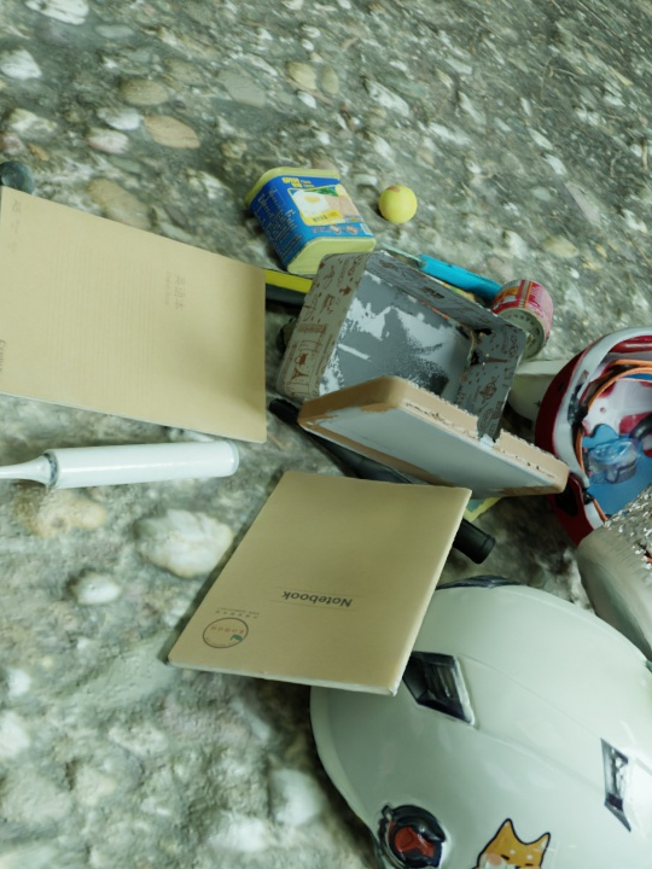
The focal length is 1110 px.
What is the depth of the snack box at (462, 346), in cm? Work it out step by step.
Opposite edges: (392, 266), (482, 396)
Physical span ≈ 15.6 cm
Apparent span = √((482 − 392)² + (396 − 266)²) = 158 px
Distance = focal length × physical span / apparent span = 1110 × 15.6 / 158 = 109.6 cm
